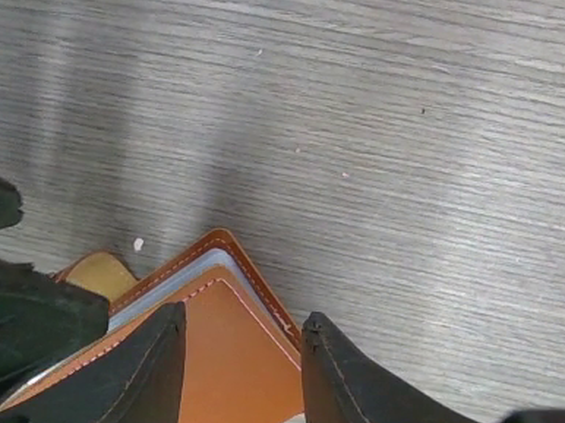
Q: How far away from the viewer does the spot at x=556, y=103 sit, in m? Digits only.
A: 0.205
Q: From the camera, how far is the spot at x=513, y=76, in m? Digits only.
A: 0.205
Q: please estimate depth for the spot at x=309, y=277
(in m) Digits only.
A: 0.214
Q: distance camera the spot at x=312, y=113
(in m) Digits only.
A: 0.209
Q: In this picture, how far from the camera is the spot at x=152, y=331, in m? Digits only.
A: 0.121
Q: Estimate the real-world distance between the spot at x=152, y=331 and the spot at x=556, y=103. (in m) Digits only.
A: 0.161
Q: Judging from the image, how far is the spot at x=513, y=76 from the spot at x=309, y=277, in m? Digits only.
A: 0.099
